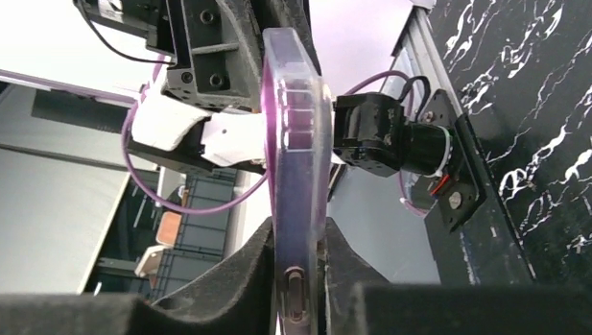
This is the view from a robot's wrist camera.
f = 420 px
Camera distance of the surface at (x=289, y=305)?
107 millimetres.
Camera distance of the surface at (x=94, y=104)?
884 millimetres.
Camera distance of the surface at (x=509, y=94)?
411 millimetres.
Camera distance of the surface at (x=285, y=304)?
107 millimetres.
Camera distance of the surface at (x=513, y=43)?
421 millimetres.
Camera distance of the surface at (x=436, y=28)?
614 millimetres.
